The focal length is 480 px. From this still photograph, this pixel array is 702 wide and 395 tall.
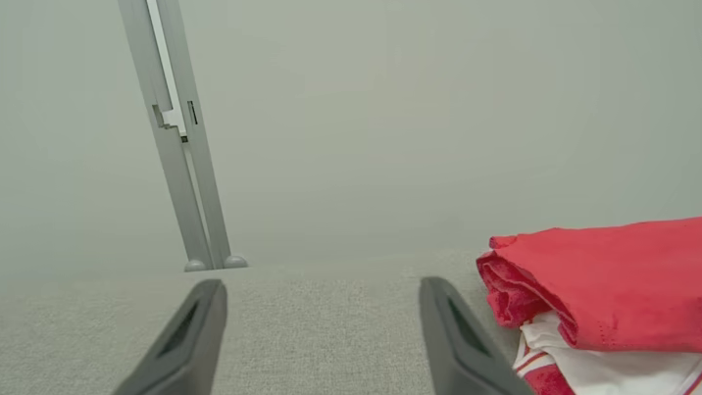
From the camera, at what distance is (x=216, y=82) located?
0.738 metres

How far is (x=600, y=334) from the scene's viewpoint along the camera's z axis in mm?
244

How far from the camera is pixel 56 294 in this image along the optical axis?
1.539ft

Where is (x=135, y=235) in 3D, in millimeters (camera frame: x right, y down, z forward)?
(-371, 65, 808)

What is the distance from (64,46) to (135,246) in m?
0.332

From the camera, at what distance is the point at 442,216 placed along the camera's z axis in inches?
32.35

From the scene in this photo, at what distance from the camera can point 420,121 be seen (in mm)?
768

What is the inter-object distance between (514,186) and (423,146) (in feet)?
0.539

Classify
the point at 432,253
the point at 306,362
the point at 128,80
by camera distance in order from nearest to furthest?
the point at 306,362 < the point at 432,253 < the point at 128,80

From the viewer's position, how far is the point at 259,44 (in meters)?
0.722

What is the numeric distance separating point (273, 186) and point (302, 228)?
3.49 inches

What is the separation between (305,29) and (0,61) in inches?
18.41

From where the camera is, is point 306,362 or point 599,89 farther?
point 599,89

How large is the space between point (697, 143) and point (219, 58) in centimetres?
74.5

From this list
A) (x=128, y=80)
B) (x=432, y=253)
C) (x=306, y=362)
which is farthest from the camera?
(x=128, y=80)

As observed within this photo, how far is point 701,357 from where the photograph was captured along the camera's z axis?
10.41 inches

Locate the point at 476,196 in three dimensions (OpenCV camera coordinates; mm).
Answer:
(203, 0, 812)

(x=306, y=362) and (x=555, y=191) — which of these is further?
(x=555, y=191)

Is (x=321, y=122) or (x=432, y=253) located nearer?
(x=432, y=253)

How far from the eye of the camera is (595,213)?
32.75 inches

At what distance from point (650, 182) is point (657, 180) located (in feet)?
0.035

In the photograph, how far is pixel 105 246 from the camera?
0.812 m

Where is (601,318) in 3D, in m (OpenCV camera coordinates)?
(0.127, 0.061, 0.251)
